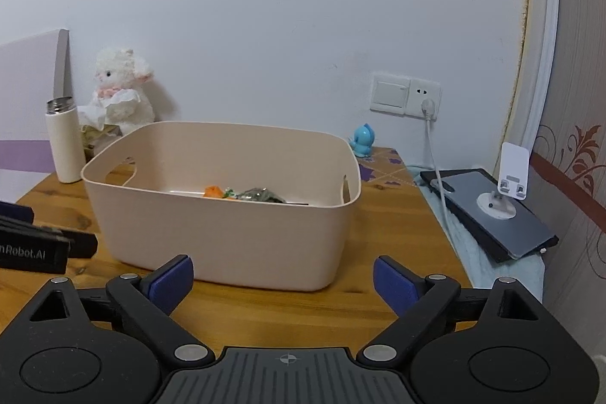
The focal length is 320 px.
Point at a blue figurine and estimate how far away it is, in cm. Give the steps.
Pixel: (364, 135)
Edges: (357, 129), (370, 155)
Span in the image = sqrt((370 - 357)**2 + (155 - 129)**2) = 29 px
True span ~ 6.4 cm
Distance = focal length * true span / span in the image = 320 * 6.4 / 29 = 70.6 cm
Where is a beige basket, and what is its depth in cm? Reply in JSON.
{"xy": [155, 218], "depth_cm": 28.1}
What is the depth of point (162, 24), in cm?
63.2
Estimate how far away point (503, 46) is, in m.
0.61
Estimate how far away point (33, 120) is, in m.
0.65
